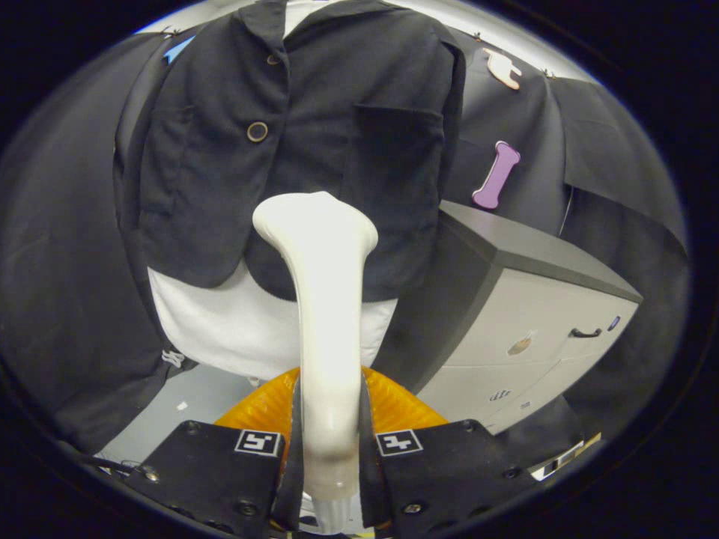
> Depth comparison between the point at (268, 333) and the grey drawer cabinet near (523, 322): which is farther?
The point at (268, 333) is the more distant one.
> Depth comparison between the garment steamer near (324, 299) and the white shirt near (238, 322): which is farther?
The white shirt is the more distant one.
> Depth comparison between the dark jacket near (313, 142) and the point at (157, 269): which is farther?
The point at (157, 269) is the more distant one.
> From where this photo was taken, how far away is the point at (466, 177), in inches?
28.5 in from the camera.
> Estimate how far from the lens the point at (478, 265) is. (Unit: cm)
Looks like 20.4 cm.
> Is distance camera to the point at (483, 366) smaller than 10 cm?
nope
